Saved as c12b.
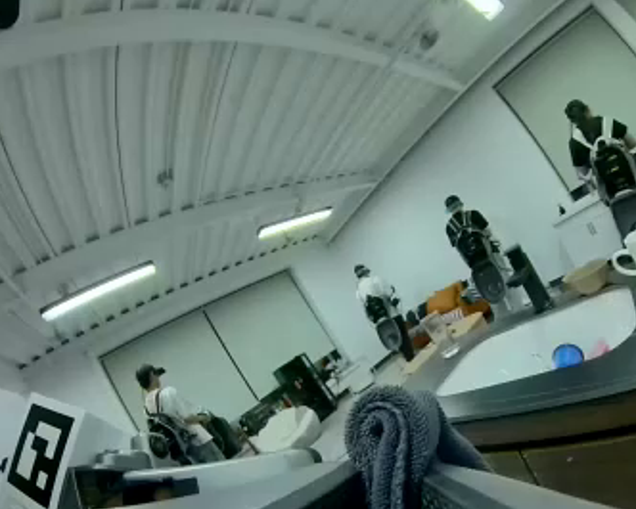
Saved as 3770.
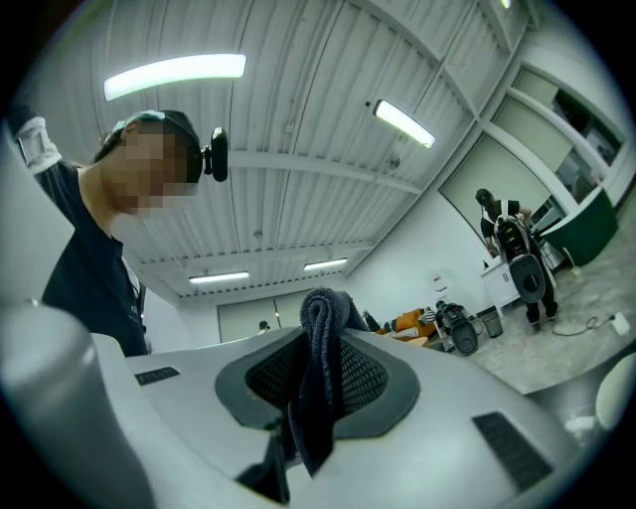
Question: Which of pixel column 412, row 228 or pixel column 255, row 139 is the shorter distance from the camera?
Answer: Pixel column 255, row 139

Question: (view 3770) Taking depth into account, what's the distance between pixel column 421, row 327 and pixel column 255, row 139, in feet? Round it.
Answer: 13 ft

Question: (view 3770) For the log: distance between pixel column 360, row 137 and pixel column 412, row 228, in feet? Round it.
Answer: 8 ft

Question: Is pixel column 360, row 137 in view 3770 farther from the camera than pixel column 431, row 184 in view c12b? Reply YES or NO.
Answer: NO

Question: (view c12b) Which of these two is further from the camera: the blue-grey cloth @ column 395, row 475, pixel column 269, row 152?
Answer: Pixel column 269, row 152

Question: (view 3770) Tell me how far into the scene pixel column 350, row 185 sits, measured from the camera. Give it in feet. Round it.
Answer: 8 ft

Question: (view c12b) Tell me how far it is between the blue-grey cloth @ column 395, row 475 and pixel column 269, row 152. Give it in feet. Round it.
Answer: 11 ft

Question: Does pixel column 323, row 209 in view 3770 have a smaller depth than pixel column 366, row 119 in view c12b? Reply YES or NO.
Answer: YES

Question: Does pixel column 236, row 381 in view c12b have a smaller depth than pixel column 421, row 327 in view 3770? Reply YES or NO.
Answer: NO

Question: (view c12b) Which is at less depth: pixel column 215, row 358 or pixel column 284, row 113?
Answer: Pixel column 284, row 113

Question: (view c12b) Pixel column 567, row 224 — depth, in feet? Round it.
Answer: 8 ft

